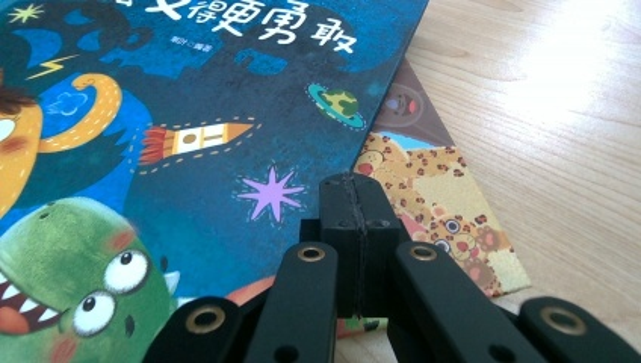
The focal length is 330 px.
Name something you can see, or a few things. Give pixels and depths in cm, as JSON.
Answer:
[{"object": "leopard-print book", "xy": [439, 204], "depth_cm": 11.6}]

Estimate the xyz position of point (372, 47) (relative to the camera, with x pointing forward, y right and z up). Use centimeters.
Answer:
(14.8, 2.4, 6.0)

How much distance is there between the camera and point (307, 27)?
157mm

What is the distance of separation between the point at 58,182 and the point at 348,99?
0.366ft

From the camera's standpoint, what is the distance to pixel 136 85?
0.14 m

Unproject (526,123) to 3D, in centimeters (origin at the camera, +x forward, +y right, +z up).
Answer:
(15.8, 10.0, 2.8)

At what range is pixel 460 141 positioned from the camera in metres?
0.15

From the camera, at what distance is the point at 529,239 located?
12.8 centimetres

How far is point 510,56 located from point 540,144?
61 mm

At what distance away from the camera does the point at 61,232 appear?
10.7cm

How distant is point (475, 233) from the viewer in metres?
0.11

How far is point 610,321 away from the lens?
113 millimetres

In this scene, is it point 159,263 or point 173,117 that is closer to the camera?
point 159,263

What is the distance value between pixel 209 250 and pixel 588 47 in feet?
0.73

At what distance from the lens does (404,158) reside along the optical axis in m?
0.13

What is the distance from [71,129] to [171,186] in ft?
0.18

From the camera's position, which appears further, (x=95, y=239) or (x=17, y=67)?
(x=17, y=67)

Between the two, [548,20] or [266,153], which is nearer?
[266,153]
